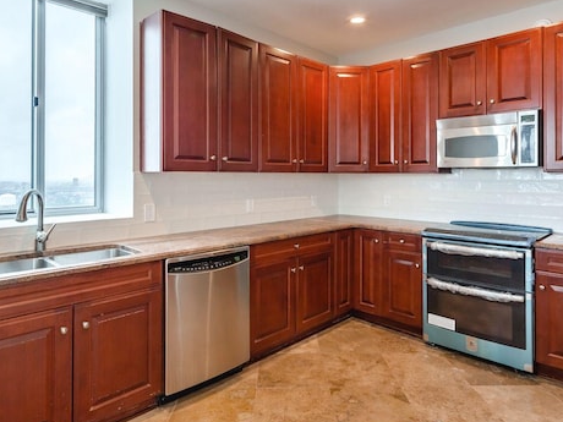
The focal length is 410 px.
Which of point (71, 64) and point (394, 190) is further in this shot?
point (394, 190)

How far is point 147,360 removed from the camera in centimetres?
242

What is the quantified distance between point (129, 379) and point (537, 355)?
8.70ft

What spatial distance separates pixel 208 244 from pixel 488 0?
2.85 m

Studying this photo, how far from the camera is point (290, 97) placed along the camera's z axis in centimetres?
361

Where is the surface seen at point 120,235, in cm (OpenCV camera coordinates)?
(-111, 17, 289)

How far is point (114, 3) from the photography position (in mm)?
3058

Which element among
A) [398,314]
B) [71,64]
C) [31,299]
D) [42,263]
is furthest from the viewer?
[398,314]

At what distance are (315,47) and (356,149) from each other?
127cm

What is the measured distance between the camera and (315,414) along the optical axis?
2402 millimetres

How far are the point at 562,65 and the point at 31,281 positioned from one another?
3.54 m

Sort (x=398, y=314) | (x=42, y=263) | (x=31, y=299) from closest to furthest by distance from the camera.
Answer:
1. (x=31, y=299)
2. (x=42, y=263)
3. (x=398, y=314)

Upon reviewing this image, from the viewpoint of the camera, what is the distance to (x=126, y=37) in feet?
9.66

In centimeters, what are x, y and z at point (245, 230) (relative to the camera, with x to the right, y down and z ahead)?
(-30, 16, 343)

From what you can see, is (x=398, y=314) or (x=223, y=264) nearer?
(x=223, y=264)

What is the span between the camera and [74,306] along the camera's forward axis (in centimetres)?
212

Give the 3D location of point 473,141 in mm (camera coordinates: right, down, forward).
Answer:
(1543, -561, 3284)

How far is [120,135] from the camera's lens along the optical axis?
3.03 m

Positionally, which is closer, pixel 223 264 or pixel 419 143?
pixel 223 264

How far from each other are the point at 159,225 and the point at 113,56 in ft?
4.21

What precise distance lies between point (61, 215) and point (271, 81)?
1890 mm

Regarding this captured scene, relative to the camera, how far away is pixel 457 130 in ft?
11.1

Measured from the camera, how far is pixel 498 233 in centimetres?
304
